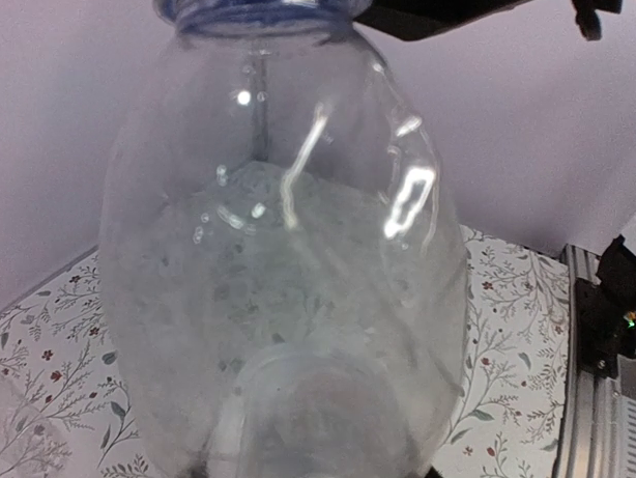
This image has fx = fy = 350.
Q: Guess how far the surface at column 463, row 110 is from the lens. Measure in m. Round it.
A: Around 0.56 m.
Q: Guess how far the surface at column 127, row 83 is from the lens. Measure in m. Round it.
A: Around 0.49 m.
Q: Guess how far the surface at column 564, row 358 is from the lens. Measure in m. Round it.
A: Around 0.37 m.
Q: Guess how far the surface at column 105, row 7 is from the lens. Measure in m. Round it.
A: Around 0.39 m.
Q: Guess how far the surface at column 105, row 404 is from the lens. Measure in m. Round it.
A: Around 0.31 m.
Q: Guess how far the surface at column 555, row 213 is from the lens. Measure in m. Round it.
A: Around 0.57 m.
